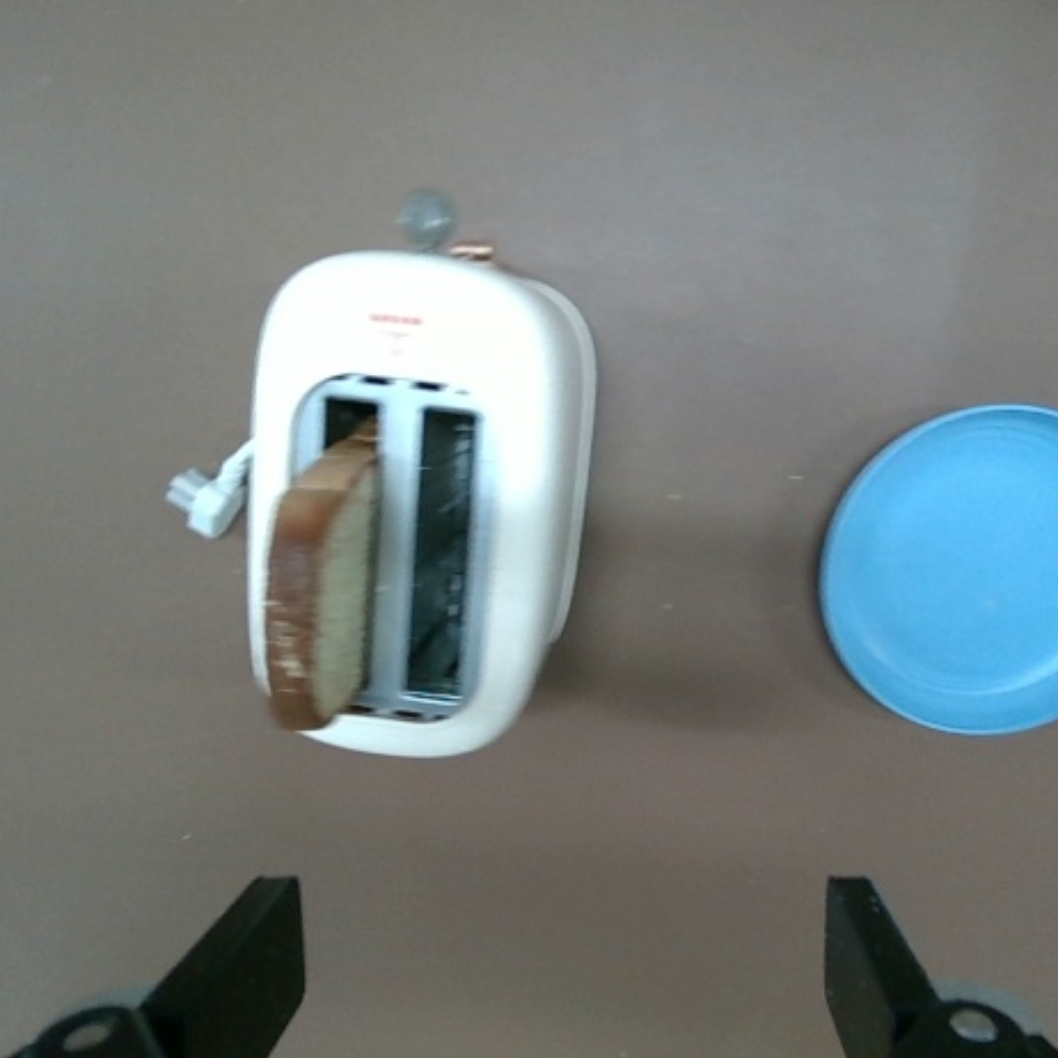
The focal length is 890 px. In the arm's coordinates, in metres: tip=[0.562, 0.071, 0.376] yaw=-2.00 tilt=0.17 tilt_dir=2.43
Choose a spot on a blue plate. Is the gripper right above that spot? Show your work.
Blue plate: pixel (995, 566)
Spot straight below the gripper: (636, 503)
Gap right in the image ≈ 0.216 m
Gap up in the image ≈ -0.040 m
Image right, in the arm's axes = (cos(yaw), sin(yaw)) = (cos(-2.00), sin(-2.00)) = (-0.416, -0.909)
Image up, in the arm's axes = (-sin(yaw), cos(yaw)) = (0.909, -0.416)
Move = gap right · image right + gap up · image up = 0.216 · (-0.416, -0.909) + (-0.040) · (0.909, -0.416) = (-0.126, -0.180) m
Goal = tip + move = (0.562, 0.071) + (-0.126, -0.180) = (0.436, -0.109) m
Distance to move = √((-0.126)² + (-0.180)²) = 0.220 m
Lined up (within 0.02 m)? 0.220 ≥ 0.02, so no
